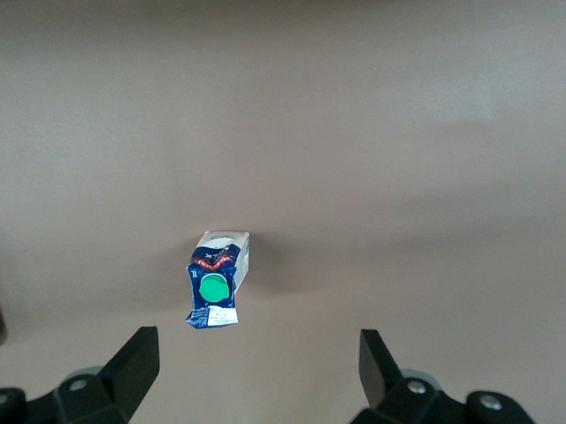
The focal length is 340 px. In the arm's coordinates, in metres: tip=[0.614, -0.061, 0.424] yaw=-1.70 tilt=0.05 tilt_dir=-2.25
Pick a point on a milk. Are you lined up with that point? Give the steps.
Milk: at (216, 280)
Spot straight below the gripper: (266, 213)
Gap right in the picture ≈ -0.059 m
Gap up in the picture ≈ -0.052 m
Picture right, in the arm's axes = (cos(yaw), sin(yaw)) = (cos(-1.70), sin(-1.70)) = (-0.129, -0.992)
Picture up, in the arm's axes = (-sin(yaw), cos(yaw)) = (0.992, -0.129)
Move = gap right × picture right + gap up × picture up = -0.059 × (-0.129, -0.992) + (-0.052) × (0.992, -0.129) = (-0.044, 0.065) m
New position = tip + move = (0.614, -0.061) + (-0.044, 0.065) = (0.570, 0.004) m
Distance to move = √((-0.044)² + 0.065²) = 0.078 m
Lined up (within 0.02 m)? 0.078 ≥ 0.02, so no
